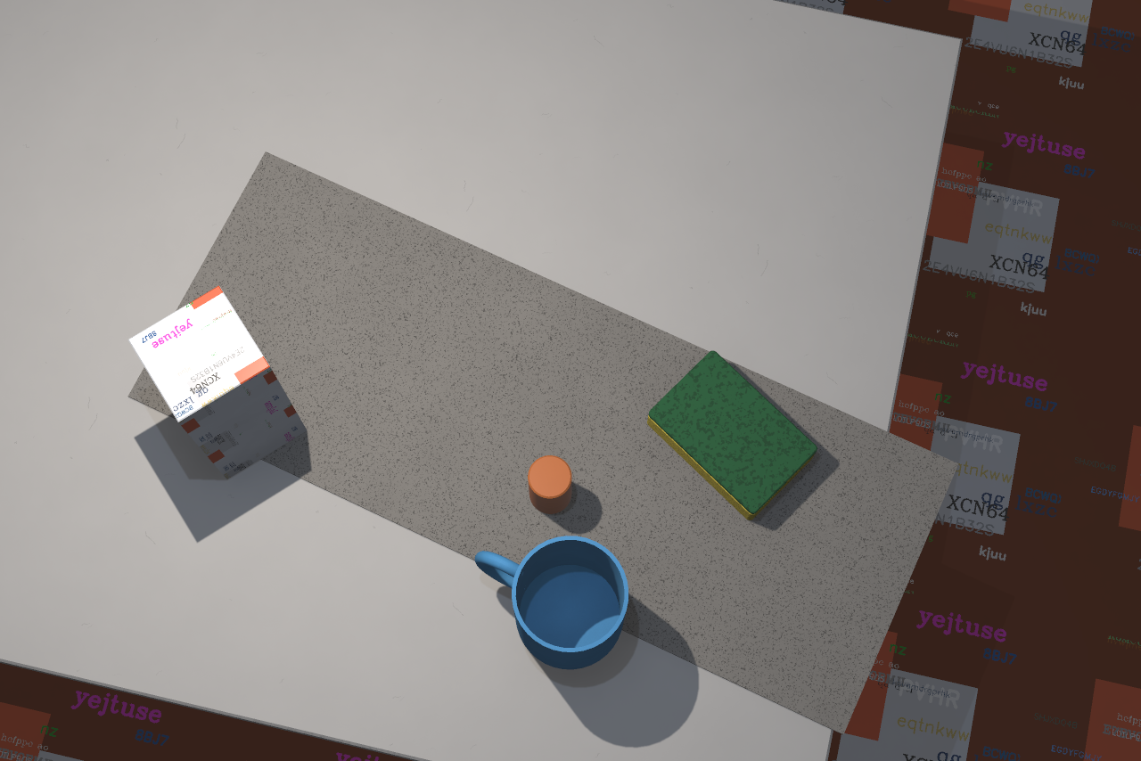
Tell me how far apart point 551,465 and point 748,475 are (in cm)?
15.4

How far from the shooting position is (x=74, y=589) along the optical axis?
135.8 centimetres

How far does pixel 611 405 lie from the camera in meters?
1.397

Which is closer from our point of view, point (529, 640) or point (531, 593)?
point (529, 640)

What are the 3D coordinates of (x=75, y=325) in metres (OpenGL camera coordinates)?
(-0.398, 0.044, -1.415)

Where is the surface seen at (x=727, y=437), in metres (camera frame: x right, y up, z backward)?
(0.121, -0.044, -1.358)

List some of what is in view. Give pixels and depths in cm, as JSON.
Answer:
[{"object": "sponge", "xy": [731, 435], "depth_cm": 135.8}, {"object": "box", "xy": [217, 383], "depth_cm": 121.1}]

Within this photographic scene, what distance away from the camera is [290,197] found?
144.4 cm

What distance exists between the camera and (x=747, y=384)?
1.369 meters

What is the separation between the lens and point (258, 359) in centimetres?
121.5

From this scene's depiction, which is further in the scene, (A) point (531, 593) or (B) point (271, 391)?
(A) point (531, 593)

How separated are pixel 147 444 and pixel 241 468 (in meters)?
0.080

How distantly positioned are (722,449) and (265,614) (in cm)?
37.4

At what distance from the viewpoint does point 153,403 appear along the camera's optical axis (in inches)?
54.96

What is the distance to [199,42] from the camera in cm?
148.3

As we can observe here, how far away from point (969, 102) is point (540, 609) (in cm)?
122.4

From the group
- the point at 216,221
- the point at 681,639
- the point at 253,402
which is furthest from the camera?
the point at 216,221

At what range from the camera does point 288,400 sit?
1300 mm
